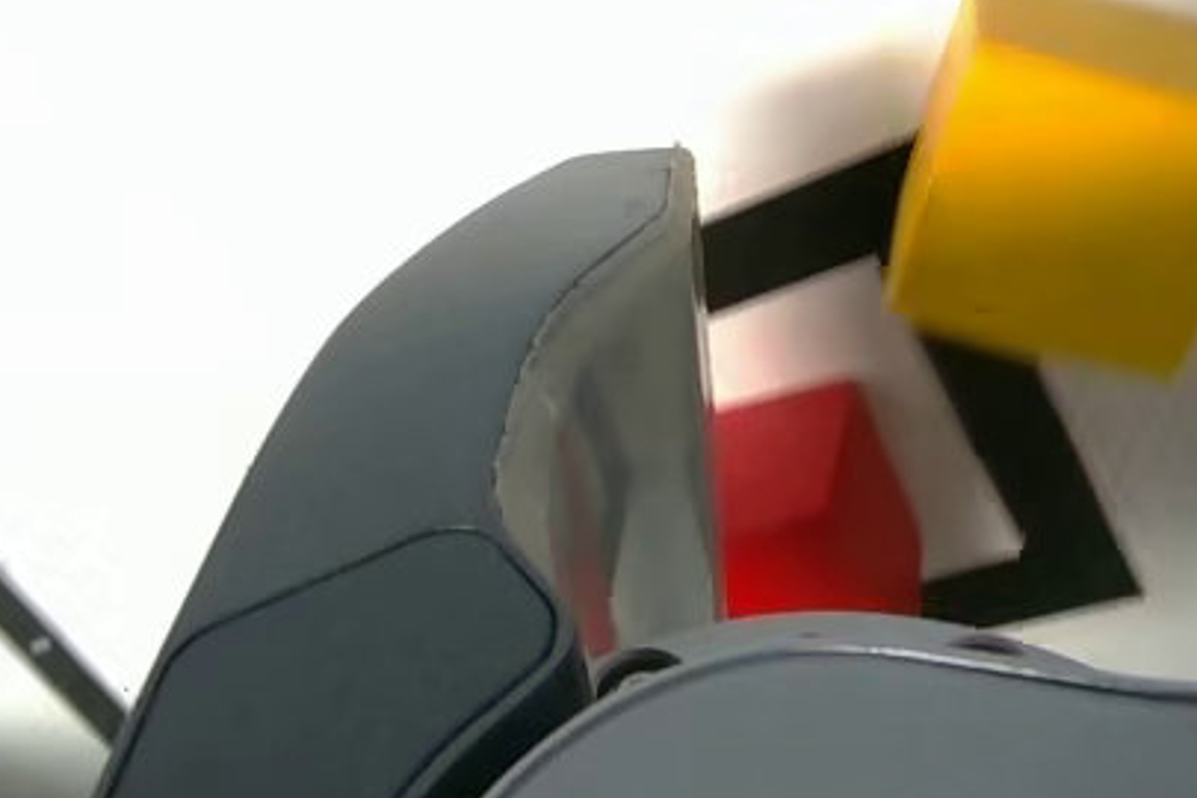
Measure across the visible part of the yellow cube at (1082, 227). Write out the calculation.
True size ≈ 5.2 cm
Edge pixels: (1048, 353), (1143, 11)
Apparent size = √((1143 − 1048)² + (353 − 11)²) = 355 px
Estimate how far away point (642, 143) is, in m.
0.202
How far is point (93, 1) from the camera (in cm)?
21.3
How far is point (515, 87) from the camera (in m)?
0.202
